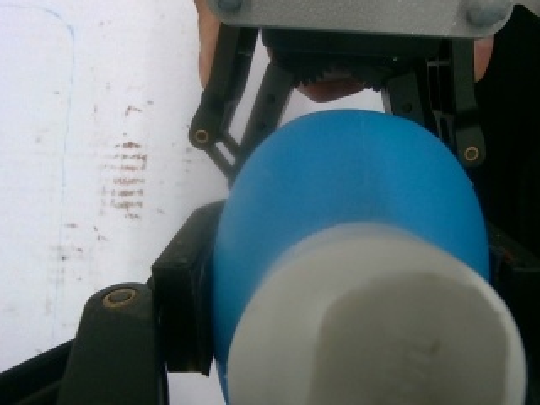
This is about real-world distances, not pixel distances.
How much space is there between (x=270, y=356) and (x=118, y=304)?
0.033m

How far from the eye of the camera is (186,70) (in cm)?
34.8

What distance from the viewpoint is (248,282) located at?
66 mm

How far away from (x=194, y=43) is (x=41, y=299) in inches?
11.22

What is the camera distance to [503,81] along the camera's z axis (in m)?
0.400

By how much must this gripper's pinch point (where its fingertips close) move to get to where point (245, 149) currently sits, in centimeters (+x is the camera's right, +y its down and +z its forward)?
(-2.6, -2.7, 2.3)

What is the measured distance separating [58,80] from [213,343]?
1.198ft

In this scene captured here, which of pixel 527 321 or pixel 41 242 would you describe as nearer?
pixel 527 321

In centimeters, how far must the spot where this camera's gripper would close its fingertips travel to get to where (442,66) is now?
6.7

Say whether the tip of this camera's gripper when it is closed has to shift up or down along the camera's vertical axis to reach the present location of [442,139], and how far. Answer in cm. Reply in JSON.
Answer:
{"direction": "up", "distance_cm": 3.1}

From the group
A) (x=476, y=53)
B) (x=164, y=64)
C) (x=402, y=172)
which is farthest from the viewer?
(x=164, y=64)

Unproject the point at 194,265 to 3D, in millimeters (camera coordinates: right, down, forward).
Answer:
(-15, 13, 75)

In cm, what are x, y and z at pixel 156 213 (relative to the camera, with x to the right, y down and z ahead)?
(-10.7, 1.0, 35.5)

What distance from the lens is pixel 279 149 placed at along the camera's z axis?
0.071 m

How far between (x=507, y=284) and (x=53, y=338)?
1.339 feet

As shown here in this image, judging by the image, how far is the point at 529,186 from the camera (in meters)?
0.375

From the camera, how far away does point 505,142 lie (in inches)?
15.81

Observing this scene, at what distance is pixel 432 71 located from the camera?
0.124m

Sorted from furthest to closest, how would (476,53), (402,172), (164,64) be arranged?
(164,64), (476,53), (402,172)

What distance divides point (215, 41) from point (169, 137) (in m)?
0.235

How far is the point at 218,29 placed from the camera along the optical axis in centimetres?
12.8

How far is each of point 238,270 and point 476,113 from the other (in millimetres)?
101

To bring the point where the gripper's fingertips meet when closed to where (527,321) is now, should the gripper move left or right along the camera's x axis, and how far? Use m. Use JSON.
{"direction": "right", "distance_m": 0.034}

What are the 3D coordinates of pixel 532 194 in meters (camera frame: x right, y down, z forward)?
(0.281, -0.008, 0.371)

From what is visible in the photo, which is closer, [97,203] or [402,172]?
[402,172]

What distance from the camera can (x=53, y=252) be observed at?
0.363 meters
